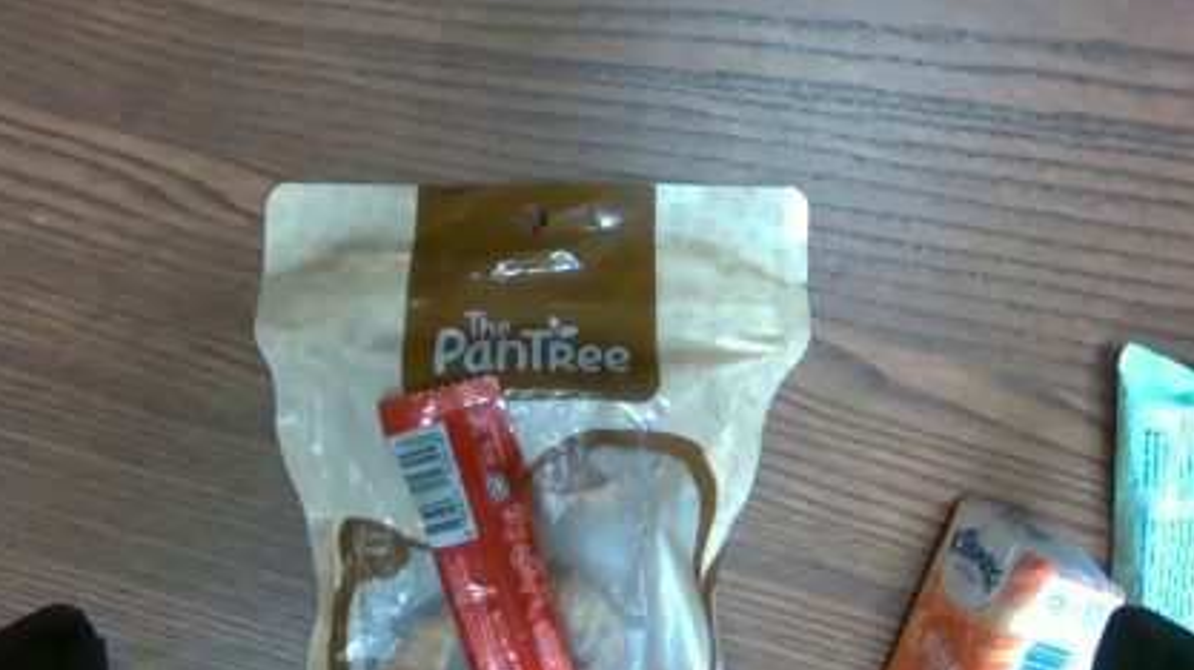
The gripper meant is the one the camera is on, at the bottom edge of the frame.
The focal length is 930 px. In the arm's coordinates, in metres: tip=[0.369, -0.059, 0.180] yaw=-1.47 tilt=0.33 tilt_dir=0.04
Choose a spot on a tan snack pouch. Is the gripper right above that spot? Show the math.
Tan snack pouch: at (614, 296)
Going straight down, the gripper lands at: (566, 378)
Offset right in the image ~ 0.013 m
Offset up in the image ~ 0.022 m
Image right, in the arm's axes = (cos(yaw), sin(yaw)) = (cos(-1.47), sin(-1.47)) = (0.101, -0.995)
Image up, in the arm's axes = (-sin(yaw), cos(yaw)) = (0.995, 0.101)
Move = offset right * image right + offset up * image up = 0.013 * (0.101, -0.995) + 0.022 * (0.995, 0.101) = (0.023, -0.011) m
New position = tip + move = (0.369, -0.059) + (0.023, -0.011) = (0.392, -0.070) m
Distance to move = sqrt(0.023**2 + (-0.011)**2) = 0.025 m
Lined up (within 0.02 m)? 0.025 >= 0.02, so no
